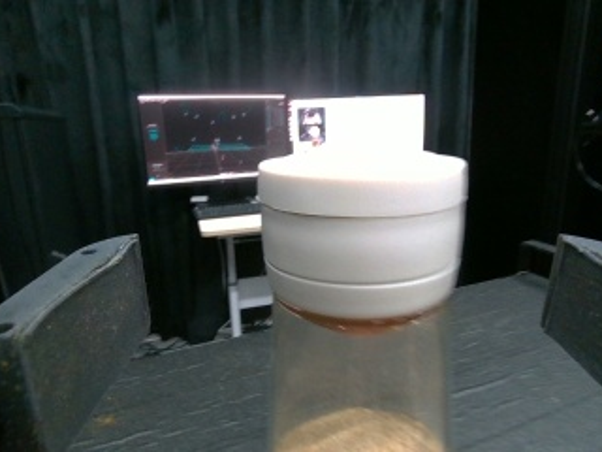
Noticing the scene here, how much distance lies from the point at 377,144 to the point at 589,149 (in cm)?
94.2

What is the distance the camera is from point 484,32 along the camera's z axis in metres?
1.32

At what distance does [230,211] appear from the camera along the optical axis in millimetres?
1790

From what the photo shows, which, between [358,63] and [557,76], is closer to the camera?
[557,76]

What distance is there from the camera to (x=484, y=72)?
4.441 feet

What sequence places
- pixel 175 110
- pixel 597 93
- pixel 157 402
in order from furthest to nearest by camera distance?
pixel 175 110 → pixel 597 93 → pixel 157 402

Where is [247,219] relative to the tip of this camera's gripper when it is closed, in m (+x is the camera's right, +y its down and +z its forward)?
(-0.228, -0.034, 1.555)

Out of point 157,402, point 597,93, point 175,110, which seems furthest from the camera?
point 175,110

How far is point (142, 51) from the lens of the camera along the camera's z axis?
198.1 cm

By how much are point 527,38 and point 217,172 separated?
135.8 cm

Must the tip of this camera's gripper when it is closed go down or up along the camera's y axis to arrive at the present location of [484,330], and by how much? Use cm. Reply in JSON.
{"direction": "down", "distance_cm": 7.0}

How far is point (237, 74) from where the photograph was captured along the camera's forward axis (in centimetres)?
212.5

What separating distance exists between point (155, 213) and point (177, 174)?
0.36 metres

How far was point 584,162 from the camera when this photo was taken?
4.353 feet

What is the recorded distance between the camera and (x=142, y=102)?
70.76 inches

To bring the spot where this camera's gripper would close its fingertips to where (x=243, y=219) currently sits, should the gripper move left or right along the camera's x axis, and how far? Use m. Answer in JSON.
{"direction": "left", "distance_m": 0.244}

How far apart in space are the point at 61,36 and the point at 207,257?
1.26m

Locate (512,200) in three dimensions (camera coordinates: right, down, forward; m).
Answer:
(0.744, -0.089, 1.428)

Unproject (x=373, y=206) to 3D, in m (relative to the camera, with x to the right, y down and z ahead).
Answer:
(0.018, -0.005, 0.099)

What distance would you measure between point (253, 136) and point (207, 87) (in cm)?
37.4

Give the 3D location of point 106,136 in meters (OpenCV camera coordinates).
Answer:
(-0.961, -0.441, 2.014)

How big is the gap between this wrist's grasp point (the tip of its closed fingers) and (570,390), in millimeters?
208

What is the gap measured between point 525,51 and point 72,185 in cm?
196.8

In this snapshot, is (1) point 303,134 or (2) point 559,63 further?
(1) point 303,134

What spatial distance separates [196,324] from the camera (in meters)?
2.34

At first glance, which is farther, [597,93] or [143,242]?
[143,242]

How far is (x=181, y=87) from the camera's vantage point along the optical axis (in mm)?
2057
